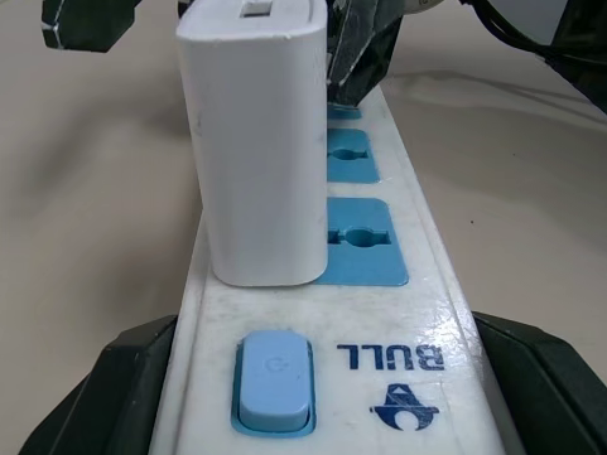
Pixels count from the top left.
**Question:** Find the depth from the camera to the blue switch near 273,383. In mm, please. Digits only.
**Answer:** 74

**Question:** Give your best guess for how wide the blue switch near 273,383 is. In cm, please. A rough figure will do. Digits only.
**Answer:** 1

